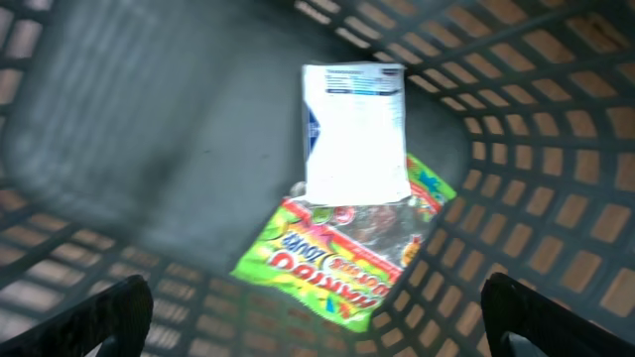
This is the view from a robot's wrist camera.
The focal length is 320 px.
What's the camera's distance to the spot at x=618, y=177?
7.5 inches
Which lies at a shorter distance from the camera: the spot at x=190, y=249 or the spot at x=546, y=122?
the spot at x=546, y=122
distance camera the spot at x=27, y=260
8.0 inches
